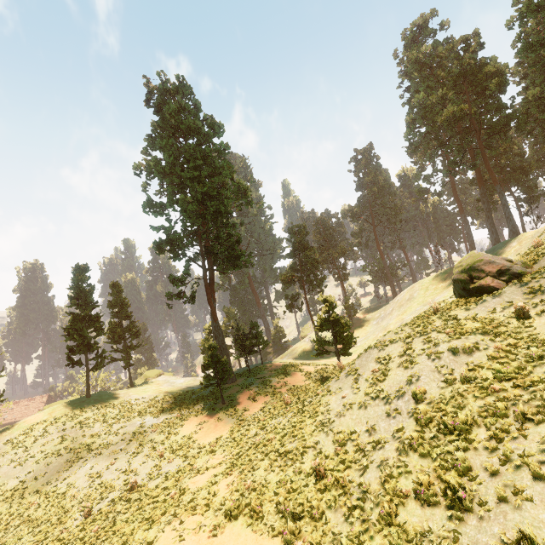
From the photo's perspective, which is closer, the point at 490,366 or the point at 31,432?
the point at 490,366

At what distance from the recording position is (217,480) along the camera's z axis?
14.2 meters

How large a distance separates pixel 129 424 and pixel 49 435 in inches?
298

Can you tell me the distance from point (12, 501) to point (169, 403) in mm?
13259

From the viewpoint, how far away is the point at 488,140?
3881 centimetres

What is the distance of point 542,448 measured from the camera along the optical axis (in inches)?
267

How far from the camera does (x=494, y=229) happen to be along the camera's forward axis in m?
42.6

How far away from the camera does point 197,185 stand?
32.3 m

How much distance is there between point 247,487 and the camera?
40.3ft

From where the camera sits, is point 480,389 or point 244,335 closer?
point 480,389

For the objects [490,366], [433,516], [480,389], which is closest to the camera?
[433,516]

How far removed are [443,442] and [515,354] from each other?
15.3ft

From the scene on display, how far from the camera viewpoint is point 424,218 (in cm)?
7838

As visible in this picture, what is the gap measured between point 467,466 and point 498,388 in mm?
3126

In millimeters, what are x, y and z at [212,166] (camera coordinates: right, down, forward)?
(-7835, -13836, 35562)

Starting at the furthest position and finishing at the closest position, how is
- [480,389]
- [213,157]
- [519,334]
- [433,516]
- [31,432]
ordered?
[213,157]
[31,432]
[519,334]
[480,389]
[433,516]

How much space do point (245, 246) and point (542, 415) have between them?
72.8 m

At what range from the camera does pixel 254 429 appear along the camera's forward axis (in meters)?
19.6

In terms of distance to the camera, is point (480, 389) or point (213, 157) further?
point (213, 157)

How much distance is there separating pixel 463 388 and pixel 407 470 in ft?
12.6

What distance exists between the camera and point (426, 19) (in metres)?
46.0

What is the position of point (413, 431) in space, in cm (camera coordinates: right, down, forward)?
(520, 586, 1005)

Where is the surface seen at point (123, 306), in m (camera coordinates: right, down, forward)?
(-22.74, 5.12, 41.47)
